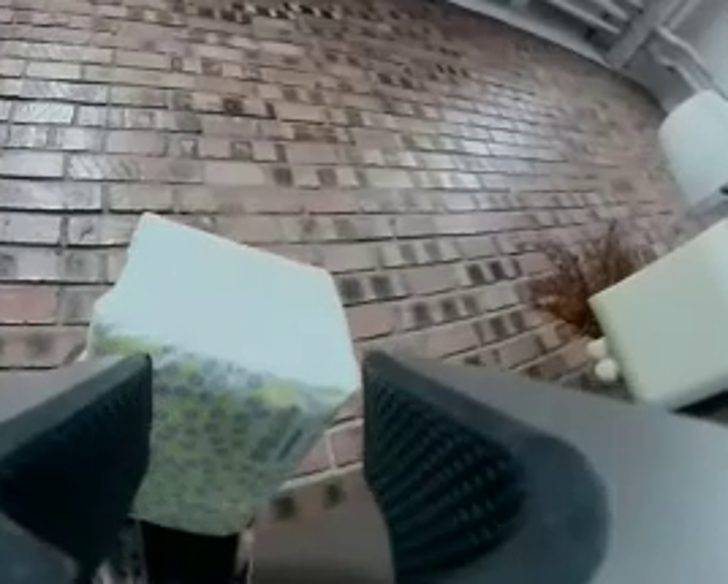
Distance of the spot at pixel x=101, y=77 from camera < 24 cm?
no
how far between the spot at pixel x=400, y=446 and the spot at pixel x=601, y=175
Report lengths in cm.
174 cm
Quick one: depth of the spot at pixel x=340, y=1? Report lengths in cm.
112 cm
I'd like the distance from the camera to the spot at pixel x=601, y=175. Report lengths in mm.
1515 mm
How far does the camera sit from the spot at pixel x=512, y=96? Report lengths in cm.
141 cm
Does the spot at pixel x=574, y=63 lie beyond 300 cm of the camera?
no
